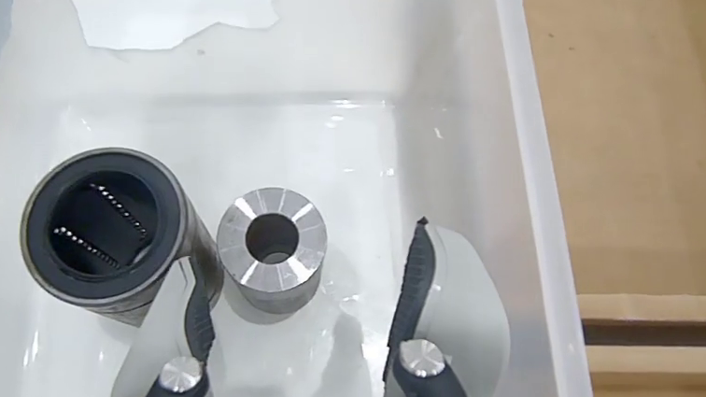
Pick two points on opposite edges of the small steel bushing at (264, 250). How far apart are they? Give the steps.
Physical size ≈ 3.7 cm
Opposite edges: (218, 250), (326, 250)
Size in pixels = 326 − 218 = 108 px
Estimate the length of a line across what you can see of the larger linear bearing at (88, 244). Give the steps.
Physical size ≈ 5.2 cm
Opposite edges: (26, 262), (195, 214)
Size in pixels = √((195 − 26)² + (262 − 214)²) = 176 px
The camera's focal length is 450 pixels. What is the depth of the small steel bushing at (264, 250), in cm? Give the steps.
Depth = focal length × physical size / size in pixels = 450 × 3.7 / 108 = 15.4 cm
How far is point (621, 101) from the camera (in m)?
0.229
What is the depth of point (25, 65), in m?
0.202
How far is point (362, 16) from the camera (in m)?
0.180
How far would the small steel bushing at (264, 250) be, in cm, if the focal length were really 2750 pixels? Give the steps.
Depth = focal length × physical size / size in pixels = 2750 × 3.7 / 108 = 94.2 cm
